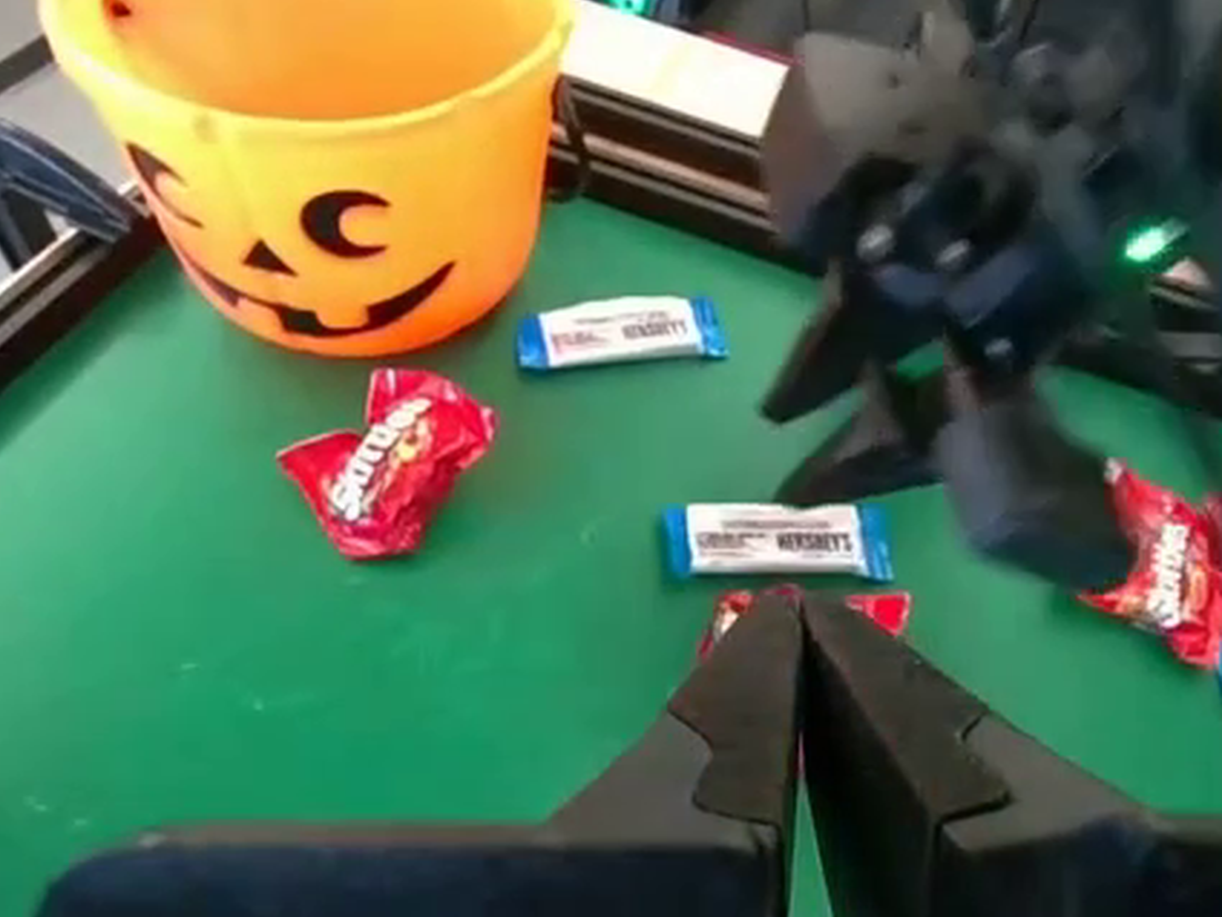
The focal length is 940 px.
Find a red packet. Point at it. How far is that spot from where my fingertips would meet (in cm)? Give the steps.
Where the fingertips would meet: at (805, 639), depth: about 11.0 cm
Red packet: at (378, 478), depth: about 34.4 cm
Ahead = object depth - fingertip depth = 34.4 - 11.0 = 23.4 cm
Right of the fingertips: about -13.6 cm
Down from the fingertips: about -1.8 cm
Total distance = sqrt(ahead^2 + right^2 + down^2) = sqrt(23.4^2 + (-13.6)^2 + (-1.8)^2) = 27.1 cm
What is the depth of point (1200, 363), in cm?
45.7
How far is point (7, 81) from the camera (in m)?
1.743
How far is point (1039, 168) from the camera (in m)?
0.223
